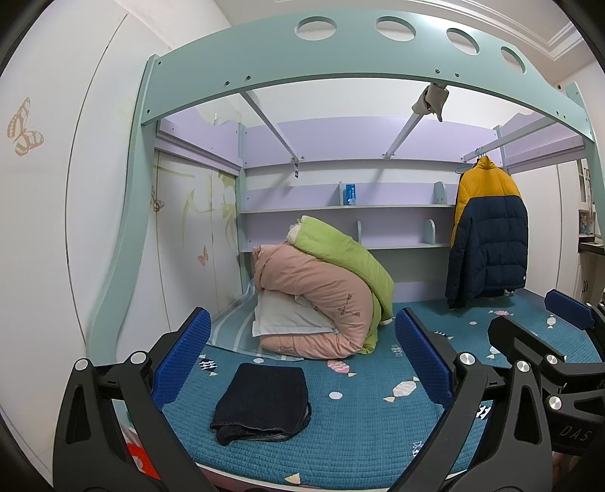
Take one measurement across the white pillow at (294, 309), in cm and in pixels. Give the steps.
Physical size ≈ 15.1 cm
Opposite edges: (294, 296), (295, 334)
Apparent size = √((295 − 294)² + (334 − 296)²) = 38 px
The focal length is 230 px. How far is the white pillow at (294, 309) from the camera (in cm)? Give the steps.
Depth = focal length × physical size ÷ apparent size = 230 × 15.1 ÷ 38 = 91.4 cm
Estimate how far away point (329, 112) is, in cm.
127.9
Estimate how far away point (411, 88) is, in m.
1.17
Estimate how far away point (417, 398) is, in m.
0.53
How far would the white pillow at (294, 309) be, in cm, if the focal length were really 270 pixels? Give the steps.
Depth = focal length × physical size ÷ apparent size = 270 × 15.1 ÷ 38 = 107.3 cm
